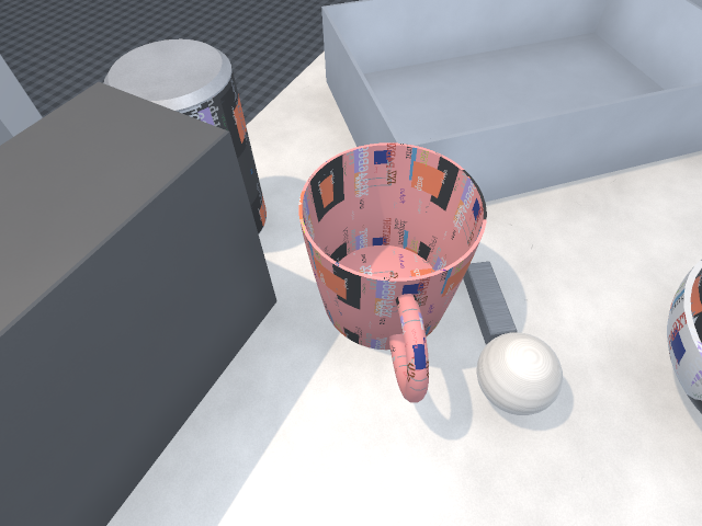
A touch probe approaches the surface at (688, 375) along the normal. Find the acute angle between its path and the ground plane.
Roughly 17°

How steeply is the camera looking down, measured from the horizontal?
Roughly 54°

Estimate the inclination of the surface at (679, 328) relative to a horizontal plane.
Roughly 83°

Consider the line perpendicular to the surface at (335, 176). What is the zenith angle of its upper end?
Roughly 87°

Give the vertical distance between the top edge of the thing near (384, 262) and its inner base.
Roughly 0.082 m

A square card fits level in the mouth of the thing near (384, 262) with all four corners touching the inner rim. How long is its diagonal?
Roughly 0.090 m

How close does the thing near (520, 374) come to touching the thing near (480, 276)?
Roughly 0.007 m

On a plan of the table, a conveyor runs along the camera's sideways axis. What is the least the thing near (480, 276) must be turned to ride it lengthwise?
Roughly 82°

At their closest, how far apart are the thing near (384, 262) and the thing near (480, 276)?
Roughly 0.013 m

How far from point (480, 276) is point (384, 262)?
Roughly 0.064 m

